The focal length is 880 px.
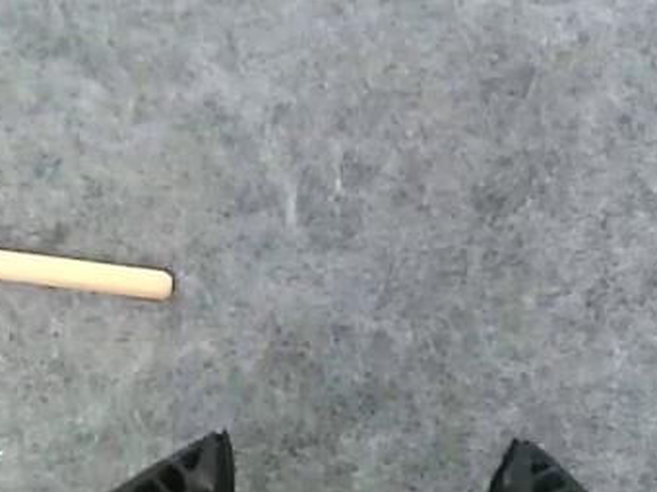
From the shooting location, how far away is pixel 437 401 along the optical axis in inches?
6.58

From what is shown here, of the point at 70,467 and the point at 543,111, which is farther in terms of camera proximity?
the point at 543,111

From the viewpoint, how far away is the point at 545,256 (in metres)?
0.180

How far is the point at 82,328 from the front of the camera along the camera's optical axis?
16.1 centimetres

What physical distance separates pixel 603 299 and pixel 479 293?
0.026 meters

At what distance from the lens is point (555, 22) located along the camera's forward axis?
0.197 meters

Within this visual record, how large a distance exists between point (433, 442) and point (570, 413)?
0.092ft

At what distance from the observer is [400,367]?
0.168 metres

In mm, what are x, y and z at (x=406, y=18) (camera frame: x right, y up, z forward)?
(16, 48, 192)

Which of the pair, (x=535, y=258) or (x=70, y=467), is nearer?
(x=70, y=467)

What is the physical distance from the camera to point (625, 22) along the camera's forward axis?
0.655 ft

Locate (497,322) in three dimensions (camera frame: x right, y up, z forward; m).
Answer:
(0.033, -0.015, 0.174)

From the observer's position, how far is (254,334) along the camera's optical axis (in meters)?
0.165

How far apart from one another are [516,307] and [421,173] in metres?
0.033

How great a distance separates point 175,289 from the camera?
0.543 feet

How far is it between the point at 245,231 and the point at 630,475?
0.087 metres

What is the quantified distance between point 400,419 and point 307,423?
0.018m

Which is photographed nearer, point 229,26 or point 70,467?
point 70,467

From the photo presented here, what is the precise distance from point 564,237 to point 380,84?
49mm

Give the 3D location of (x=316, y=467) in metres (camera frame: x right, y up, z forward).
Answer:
(-0.002, -0.041, 0.159)

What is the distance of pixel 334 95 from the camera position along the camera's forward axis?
0.183m
